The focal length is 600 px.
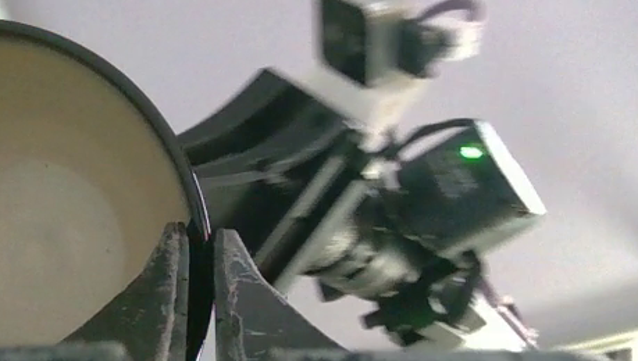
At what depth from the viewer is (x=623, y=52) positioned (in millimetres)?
887

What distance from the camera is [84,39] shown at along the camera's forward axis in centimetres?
73.5

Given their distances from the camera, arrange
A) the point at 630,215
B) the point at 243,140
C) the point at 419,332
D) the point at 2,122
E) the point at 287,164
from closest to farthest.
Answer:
1. the point at 2,122
2. the point at 287,164
3. the point at 243,140
4. the point at 419,332
5. the point at 630,215

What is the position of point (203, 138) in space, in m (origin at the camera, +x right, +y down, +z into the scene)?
(-0.053, -0.019, 0.266)

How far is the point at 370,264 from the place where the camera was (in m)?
0.33

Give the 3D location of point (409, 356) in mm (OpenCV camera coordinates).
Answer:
(5, 10, 35)

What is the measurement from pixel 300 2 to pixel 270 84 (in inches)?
20.34

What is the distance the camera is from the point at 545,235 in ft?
3.27

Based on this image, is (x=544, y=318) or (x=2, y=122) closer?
(x=2, y=122)

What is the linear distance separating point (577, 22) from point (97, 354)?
0.92 metres

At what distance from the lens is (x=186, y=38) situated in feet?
2.50

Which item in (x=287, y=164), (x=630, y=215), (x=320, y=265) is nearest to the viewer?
(x=287, y=164)

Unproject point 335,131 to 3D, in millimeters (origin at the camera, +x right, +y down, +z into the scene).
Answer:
(6, -21, 260)

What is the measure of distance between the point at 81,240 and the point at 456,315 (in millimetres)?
270

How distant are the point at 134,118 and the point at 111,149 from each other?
1.1 centimetres

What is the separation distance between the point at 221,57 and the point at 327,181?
0.56m

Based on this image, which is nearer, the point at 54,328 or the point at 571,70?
the point at 54,328

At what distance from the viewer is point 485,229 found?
1.046 feet

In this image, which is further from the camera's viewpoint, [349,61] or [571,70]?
[571,70]

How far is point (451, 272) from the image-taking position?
360 millimetres

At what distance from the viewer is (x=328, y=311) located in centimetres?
102.8

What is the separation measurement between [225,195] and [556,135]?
0.77 meters

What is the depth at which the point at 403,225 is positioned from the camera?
32.6 centimetres
